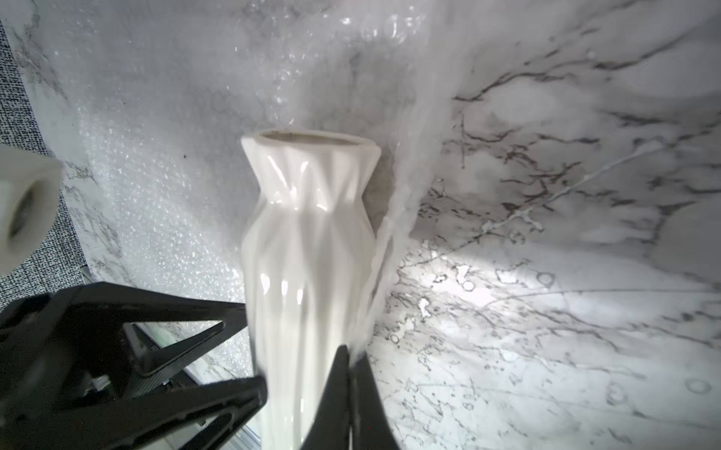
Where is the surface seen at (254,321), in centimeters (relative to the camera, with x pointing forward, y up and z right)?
(11.1, -4.2, -4.3)

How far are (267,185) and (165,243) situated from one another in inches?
9.21

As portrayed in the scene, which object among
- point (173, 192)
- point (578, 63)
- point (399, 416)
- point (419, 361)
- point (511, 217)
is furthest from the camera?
point (173, 192)

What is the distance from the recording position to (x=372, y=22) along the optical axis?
106mm

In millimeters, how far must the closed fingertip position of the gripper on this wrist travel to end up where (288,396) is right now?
41

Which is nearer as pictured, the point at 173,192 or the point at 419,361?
the point at 419,361

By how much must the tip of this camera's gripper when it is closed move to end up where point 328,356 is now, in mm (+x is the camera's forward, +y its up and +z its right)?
(10, -2, -10)

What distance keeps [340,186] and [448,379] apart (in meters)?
0.114

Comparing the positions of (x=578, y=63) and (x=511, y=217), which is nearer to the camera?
(x=578, y=63)

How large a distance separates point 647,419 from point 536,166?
9.9cm

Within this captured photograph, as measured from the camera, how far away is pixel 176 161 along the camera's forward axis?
21.2 cm

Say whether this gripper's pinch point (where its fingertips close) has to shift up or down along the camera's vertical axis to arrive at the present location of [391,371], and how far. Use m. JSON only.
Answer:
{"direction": "down", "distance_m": 0.036}

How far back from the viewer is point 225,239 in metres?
0.207

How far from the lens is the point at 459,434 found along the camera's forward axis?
0.142m

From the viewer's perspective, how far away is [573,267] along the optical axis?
0.308 ft

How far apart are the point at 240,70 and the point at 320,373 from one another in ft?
0.516

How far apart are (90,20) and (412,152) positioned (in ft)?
1.014

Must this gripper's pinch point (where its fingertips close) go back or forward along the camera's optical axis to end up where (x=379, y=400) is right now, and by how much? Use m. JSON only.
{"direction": "back", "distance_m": 0.027}

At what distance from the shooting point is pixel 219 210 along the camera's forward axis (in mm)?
200

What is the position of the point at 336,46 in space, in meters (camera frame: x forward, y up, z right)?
(0.116, 0.074, -0.007)

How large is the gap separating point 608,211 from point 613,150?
0.019m

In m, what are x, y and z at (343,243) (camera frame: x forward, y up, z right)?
(0.101, -0.009, -0.003)

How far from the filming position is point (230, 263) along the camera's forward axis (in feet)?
0.696

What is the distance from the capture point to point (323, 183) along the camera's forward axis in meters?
0.096

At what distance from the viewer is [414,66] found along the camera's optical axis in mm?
102

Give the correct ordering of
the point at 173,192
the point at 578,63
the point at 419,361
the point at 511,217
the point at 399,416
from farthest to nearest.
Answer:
1. the point at 173,192
2. the point at 399,416
3. the point at 419,361
4. the point at 511,217
5. the point at 578,63
